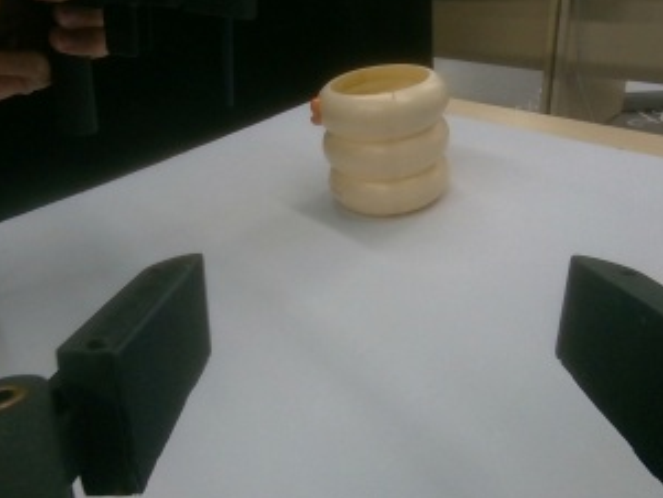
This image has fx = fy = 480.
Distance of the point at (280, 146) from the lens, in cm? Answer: Roughly 54.2 centimeters.
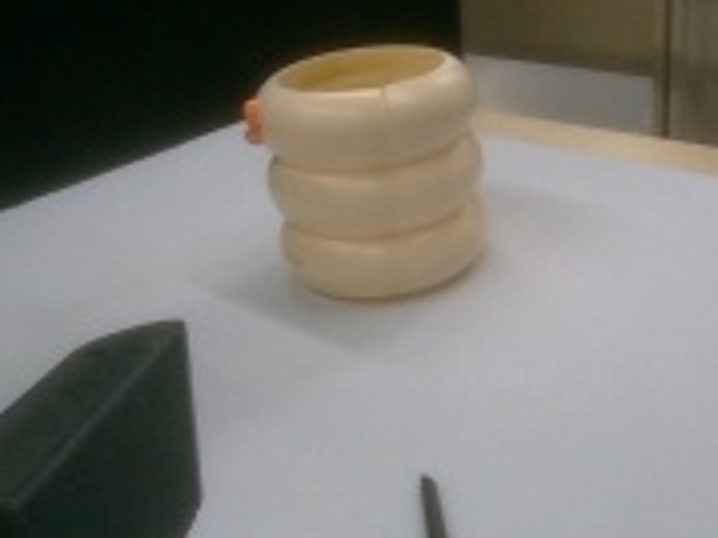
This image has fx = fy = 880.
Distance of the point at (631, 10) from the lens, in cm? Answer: Roughly 170.8 centimeters.
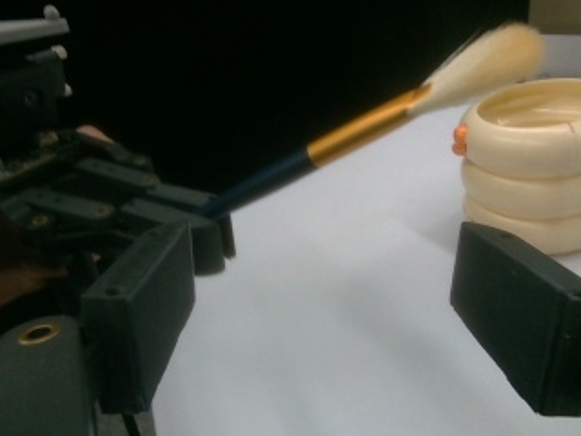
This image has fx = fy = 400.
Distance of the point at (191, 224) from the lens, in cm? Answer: Roughly 14.2 centimeters.
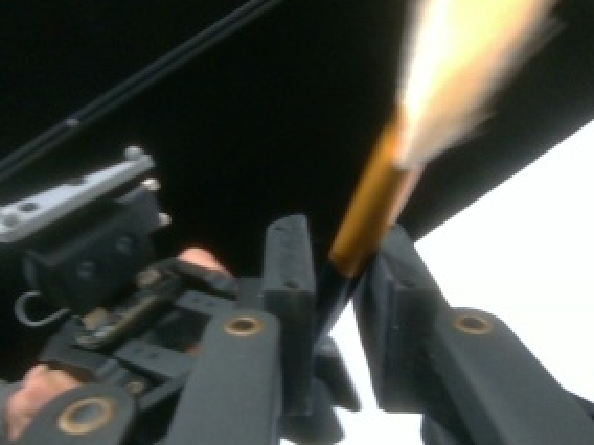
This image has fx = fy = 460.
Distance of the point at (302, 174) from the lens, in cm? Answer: Roughly 91.8 centimeters.
